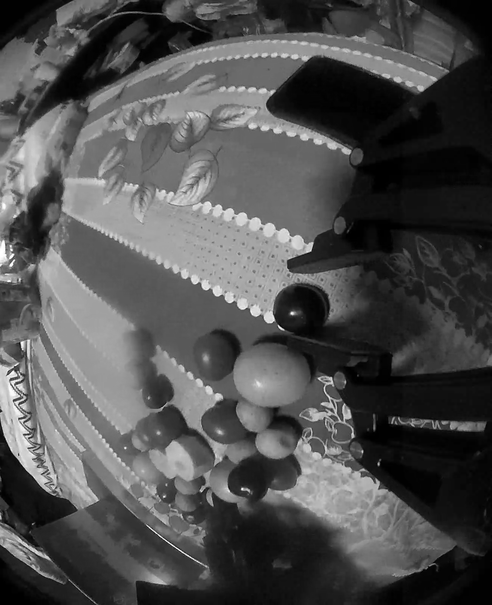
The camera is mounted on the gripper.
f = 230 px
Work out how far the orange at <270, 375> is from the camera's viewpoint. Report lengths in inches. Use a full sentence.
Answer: From where the picture was taken, the orange at <270, 375> is about 4.2 inches away.
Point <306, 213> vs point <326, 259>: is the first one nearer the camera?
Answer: no
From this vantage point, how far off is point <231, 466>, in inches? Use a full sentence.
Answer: The estimated depth of point <231, 466> from the camera is 5.2 inches.
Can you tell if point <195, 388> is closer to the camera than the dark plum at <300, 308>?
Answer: no
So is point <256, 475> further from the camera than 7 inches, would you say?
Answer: no
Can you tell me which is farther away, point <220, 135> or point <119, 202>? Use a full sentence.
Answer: Measured from the camera, the farther of point <220, 135> and point <119, 202> is point <119, 202>.
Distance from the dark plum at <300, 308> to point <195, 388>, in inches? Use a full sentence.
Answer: The estimated distance from the dark plum at <300, 308> to point <195, 388> is 4.0 inches.
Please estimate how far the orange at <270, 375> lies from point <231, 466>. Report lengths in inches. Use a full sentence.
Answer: Measured in 3D, the distance from the orange at <270, 375> to point <231, 466> is 3.3 inches.
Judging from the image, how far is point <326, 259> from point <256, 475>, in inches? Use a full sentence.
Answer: The Euclidean distance from point <326, 259> to point <256, 475> measures 4.9 inches.
